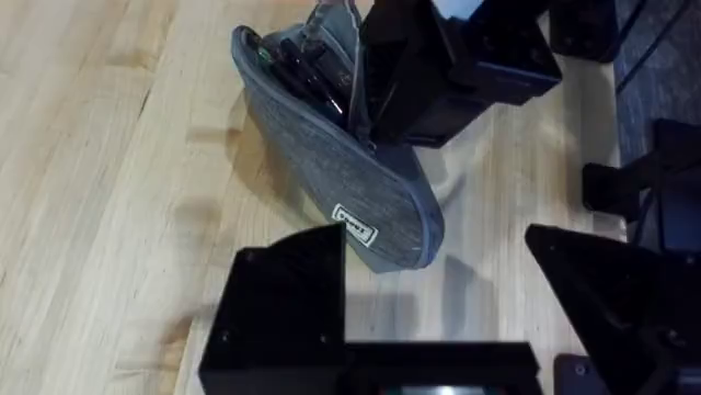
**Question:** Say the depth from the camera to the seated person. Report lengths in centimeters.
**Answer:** not in frame

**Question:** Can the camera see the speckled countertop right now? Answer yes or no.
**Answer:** no

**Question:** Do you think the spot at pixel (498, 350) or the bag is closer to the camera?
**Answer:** the spot at pixel (498, 350)

